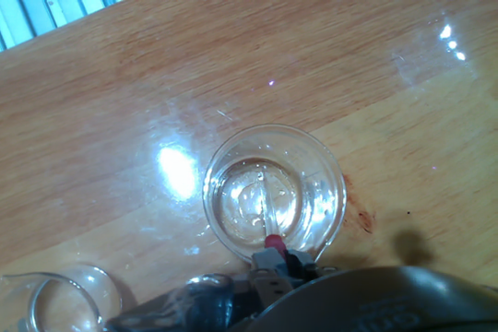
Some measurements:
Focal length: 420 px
1. Please work out how wide the shallow colourless liquid @ (256,198) is. Measure in mm.
69 mm
2. I'd like the distance from the camera to the shallow colourless liquid @ (256,198). Measure in mm.
331 mm
